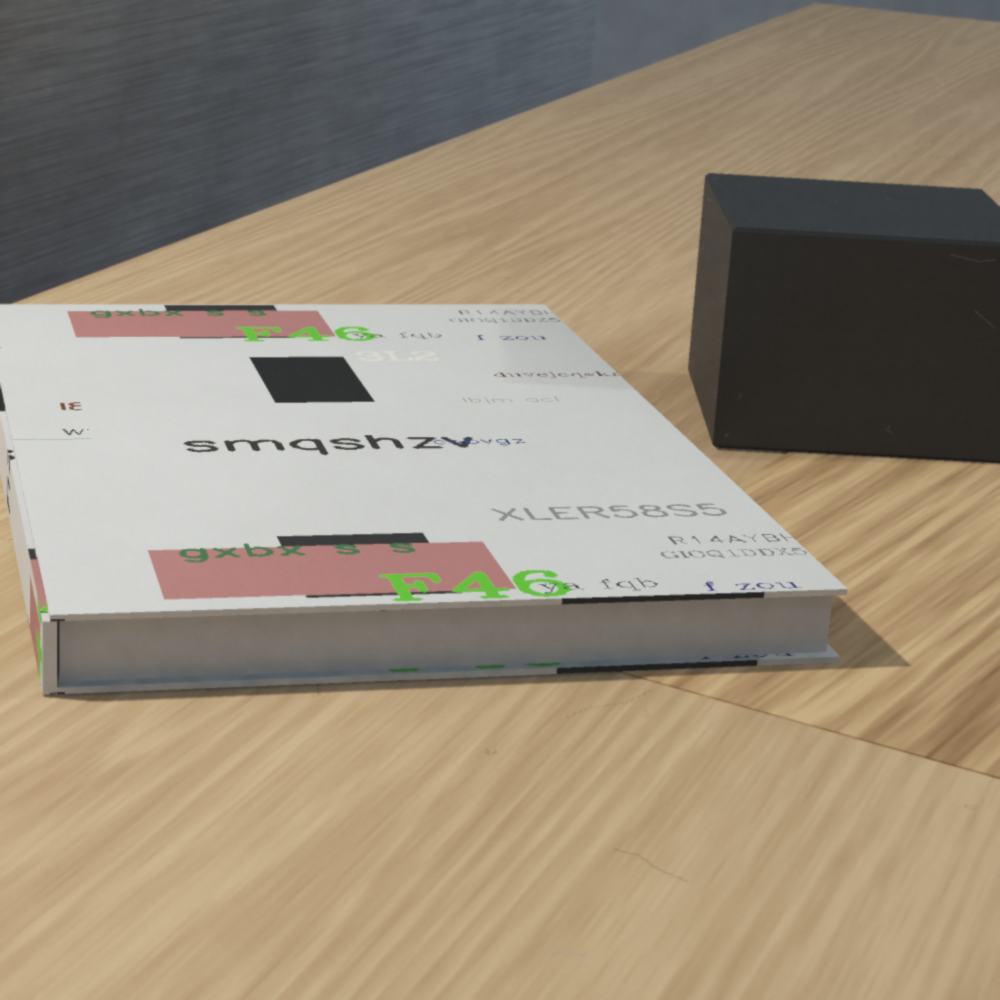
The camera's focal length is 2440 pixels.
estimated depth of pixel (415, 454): 426 millimeters
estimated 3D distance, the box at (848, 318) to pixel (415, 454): 99 millimeters
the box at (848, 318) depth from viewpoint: 474 millimeters
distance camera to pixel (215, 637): 353 millimeters
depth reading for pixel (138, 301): 567 millimeters
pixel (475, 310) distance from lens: 527 millimeters
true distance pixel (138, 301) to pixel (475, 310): 89 millimeters
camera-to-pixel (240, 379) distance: 464 millimeters
